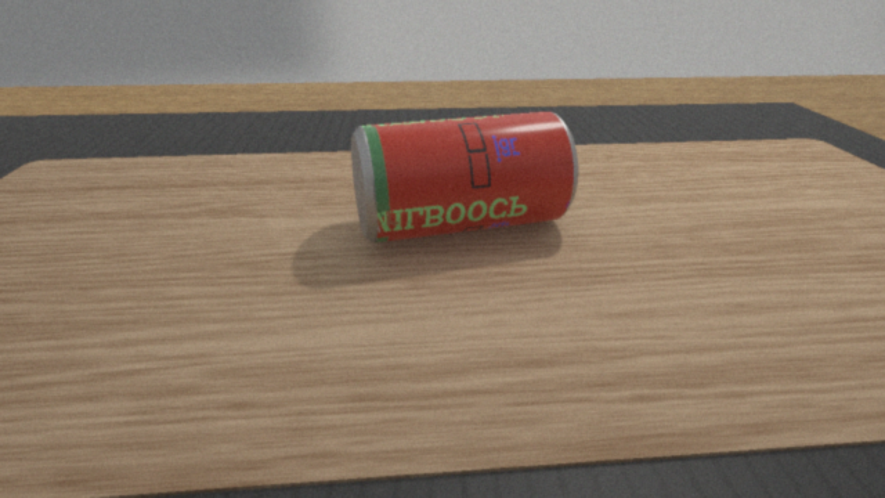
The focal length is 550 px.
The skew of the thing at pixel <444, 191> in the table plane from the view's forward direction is 75 deg.
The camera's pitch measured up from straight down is 61 deg.
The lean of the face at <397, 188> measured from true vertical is 16 deg.
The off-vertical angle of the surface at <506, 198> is 5 deg.
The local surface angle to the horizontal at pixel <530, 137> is 36 deg.
